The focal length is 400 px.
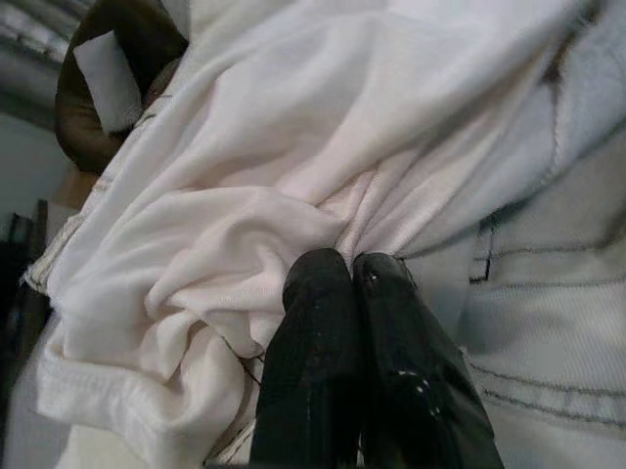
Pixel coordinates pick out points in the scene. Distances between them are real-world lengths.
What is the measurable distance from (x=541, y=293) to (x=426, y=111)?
0.181ft

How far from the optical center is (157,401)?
0.108 metres

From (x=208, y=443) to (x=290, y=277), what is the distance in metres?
0.054

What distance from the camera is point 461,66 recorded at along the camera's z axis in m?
0.077

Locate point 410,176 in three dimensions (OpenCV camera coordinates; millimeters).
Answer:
(23, -15, 97)

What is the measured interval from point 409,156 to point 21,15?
134.7 cm

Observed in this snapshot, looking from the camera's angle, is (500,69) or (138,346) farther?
(138,346)

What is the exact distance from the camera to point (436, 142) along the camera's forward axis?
92 mm

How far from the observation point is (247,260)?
10.4cm

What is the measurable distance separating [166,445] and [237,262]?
2.02 inches

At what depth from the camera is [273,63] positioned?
0.334 feet

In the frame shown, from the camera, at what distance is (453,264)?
0.104 metres

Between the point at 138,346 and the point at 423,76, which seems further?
the point at 138,346

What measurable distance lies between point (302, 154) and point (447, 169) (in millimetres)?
37

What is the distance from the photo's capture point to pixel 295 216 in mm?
97

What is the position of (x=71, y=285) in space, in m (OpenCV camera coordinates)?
(-0.076, 0.015, 0.125)

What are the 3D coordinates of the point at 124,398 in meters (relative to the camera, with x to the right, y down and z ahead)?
(-0.054, 0.046, 0.112)

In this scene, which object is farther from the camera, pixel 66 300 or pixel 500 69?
pixel 66 300

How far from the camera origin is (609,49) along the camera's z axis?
74mm

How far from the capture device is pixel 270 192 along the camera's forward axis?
0.327ft

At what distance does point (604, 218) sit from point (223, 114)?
0.098 meters
